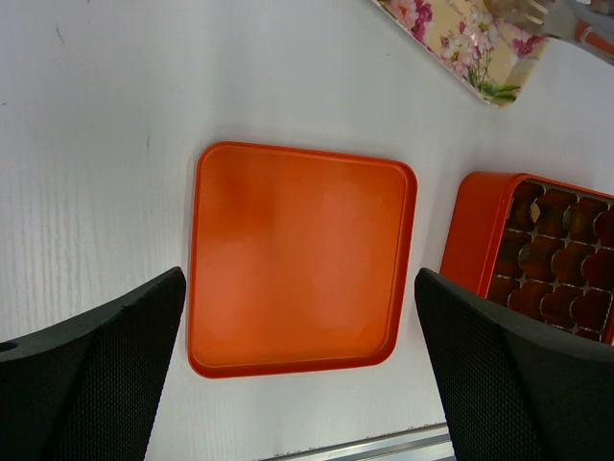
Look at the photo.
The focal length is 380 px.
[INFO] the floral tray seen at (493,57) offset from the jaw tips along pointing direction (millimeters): 255
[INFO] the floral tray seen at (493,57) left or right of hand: right
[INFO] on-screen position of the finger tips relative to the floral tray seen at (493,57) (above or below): below
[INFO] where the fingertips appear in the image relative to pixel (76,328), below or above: above
